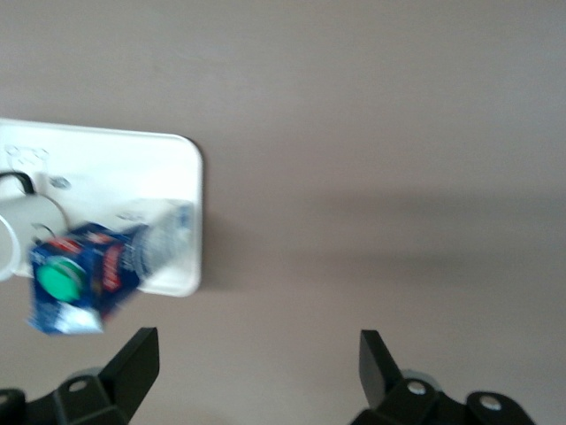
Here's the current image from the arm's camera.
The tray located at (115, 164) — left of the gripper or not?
Yes
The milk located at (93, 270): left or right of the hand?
Pretty sure it's left.
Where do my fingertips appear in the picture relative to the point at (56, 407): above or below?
The fingertips appear above the point at (56, 407) in the picture.
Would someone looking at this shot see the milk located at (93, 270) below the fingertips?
No.
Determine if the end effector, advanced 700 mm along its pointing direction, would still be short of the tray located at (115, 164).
No
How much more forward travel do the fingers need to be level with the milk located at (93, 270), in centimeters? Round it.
That'd be 12 cm.
